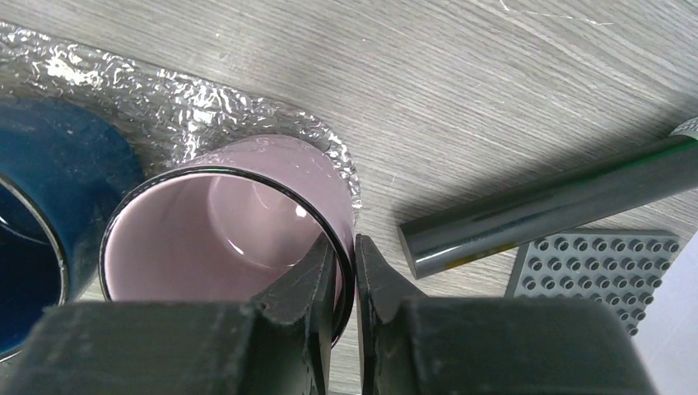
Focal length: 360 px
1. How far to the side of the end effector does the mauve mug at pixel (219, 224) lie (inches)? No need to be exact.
Left by 3 in.
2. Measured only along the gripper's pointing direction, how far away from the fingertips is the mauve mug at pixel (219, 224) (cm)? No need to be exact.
Approx. 3 cm.
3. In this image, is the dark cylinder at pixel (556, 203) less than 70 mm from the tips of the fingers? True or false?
False.
